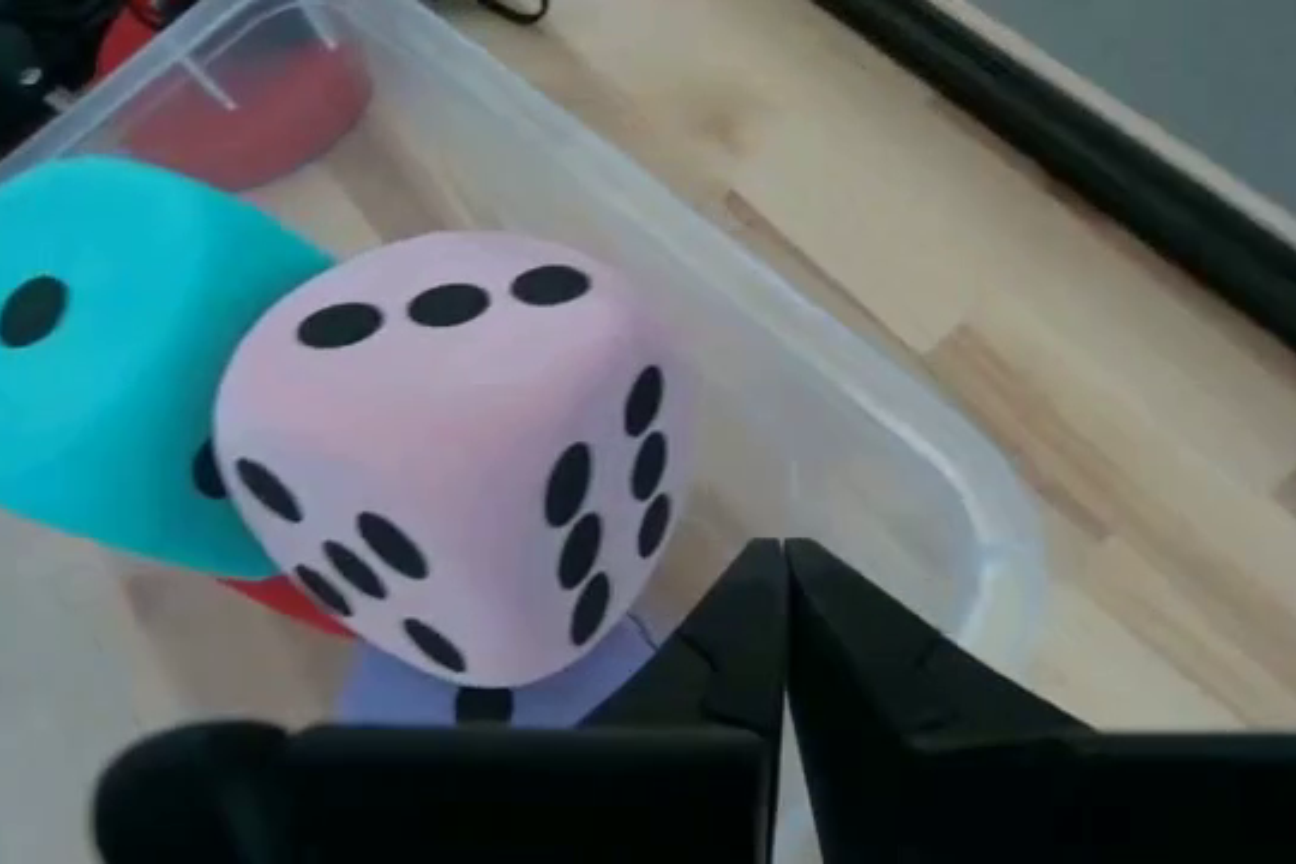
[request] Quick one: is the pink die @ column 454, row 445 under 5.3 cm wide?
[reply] No
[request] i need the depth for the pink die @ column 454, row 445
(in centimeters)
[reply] Its depth is about 13.9 cm.
